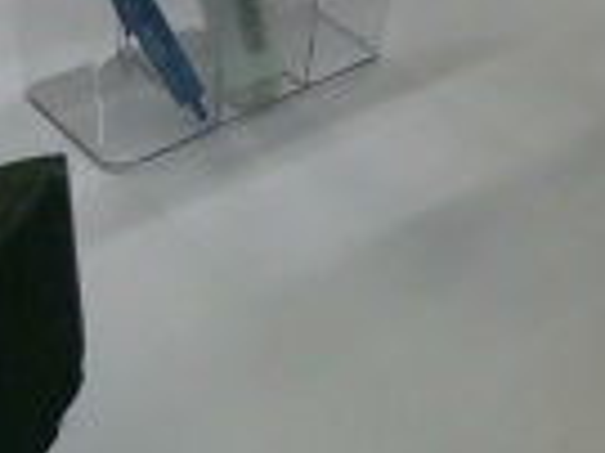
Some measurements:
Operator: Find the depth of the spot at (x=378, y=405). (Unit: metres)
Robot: That's 0.258 m.
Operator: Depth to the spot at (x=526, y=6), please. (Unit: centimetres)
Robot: About 42.6 cm.
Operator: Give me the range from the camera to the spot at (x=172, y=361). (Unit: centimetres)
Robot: It's about 26.4 cm away.
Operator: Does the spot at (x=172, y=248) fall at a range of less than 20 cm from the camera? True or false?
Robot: false
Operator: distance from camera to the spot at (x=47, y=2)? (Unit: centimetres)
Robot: Around 30.0 cm.
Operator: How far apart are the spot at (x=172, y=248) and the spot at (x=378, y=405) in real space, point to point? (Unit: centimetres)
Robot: It's about 8.0 cm.
